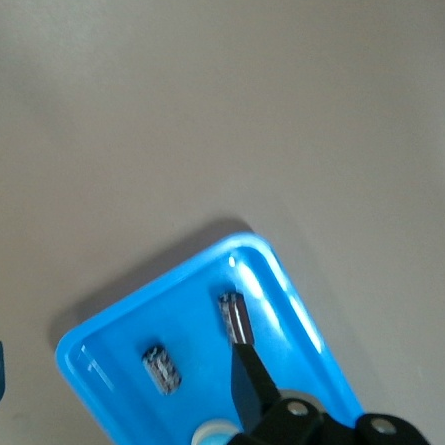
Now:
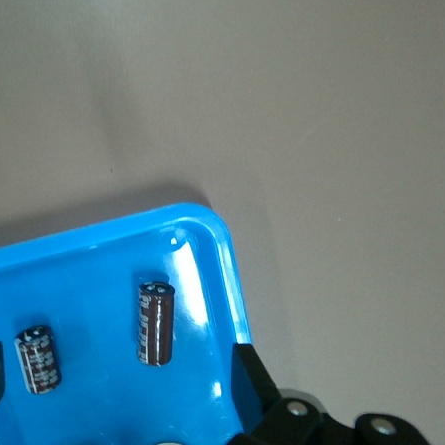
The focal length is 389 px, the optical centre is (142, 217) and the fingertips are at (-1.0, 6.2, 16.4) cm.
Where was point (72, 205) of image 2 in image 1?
[154, 256]
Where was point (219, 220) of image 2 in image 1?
[262, 239]
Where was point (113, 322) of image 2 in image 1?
[205, 328]
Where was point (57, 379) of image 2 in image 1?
[179, 380]
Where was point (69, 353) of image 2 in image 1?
[180, 358]
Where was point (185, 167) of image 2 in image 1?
[225, 206]
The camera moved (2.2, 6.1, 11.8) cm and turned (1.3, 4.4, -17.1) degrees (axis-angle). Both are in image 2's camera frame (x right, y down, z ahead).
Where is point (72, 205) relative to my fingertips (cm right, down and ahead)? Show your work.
Same point in image 1: (154, 256)
Lens distortion: small
Without the rotation = (154, 256) rotated by (-1.3, -4.4, 17.1) degrees = (111, 262)
Disparity in y = 262 - 205 = 57 px
Pixels from centre = 262 - 217 = 45 px
Depth = (focal length * move down - pixels from centre * move ahead) / disparity = (389 * 6.1 - 45 * 11.8) / 57 = (2372.9 - 531) / 57 = 1841.9 / 57 = 32.3 cm
Right of the camera = (x - centre x) * depth / focal length = (72 - 142) * 32.3 / 389 = -5.8 cm
Down from the camera = (y - centre y) * depth / focal length = (205 - 217) * 32.3 / 389 = -1.0 cm
From the fingertips = (right, down, depth) - fingertips = (-5.8, -1.0, 32.3) - (-1.0, 6.2, 16.4) = (-4.8, -7.2, 15.9) cm
Between the fingers? no
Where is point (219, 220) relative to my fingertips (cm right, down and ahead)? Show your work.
Same point in image 1: (262, 239)
Lens distortion: small
Without the rotation = (262, 239) rotated by (-1.3, -4.4, 17.1) degrees = (218, 277)
Disparity in y = 277 - 220 = 57 px
Pixels from centre = 277 - 217 = 60 px
Depth = (focal length * move down - pixels from centre * move ahead) / disparity = (389 * 6.1 - 60 * 11.8) / 57 = (2372.9 - 708) / 57 = 1664.9 / 57 = 29.2 cm
Right of the camera = (x - centre x) * depth / focal length = (219 - 142) * 29.2 / 389 = 5.8 cm
Down from the camera = (y - centre y) * depth / focal length = (220 - 217) * 29.2 / 389 = 0.2 cm
From the fingertips = (right, down, depth) - fingertips = (5.8, 0.2, 29.2) - (-1.0, 6.2, 16.4) = (6.8, -6.0, 12.8) cm
Between the fingers? no
